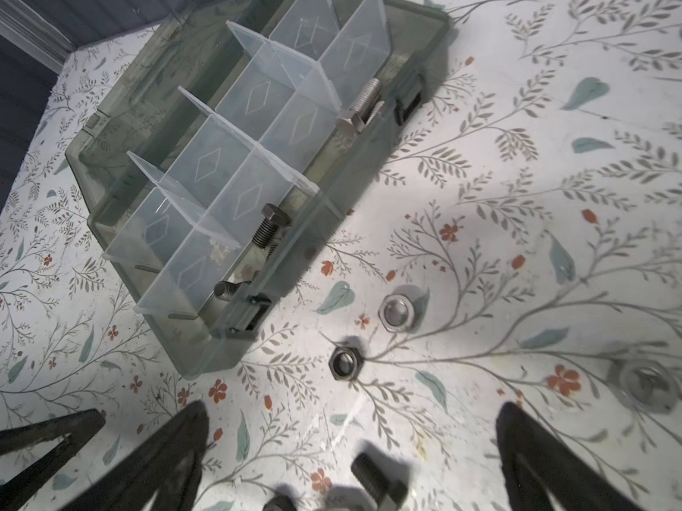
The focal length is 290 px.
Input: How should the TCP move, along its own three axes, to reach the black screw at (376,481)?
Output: 0.016 m to the right, 0.103 m down and 0.034 m forward.
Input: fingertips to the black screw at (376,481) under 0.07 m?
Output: No.
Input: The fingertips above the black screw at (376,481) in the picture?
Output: Yes.
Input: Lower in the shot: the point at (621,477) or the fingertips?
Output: The point at (621,477).
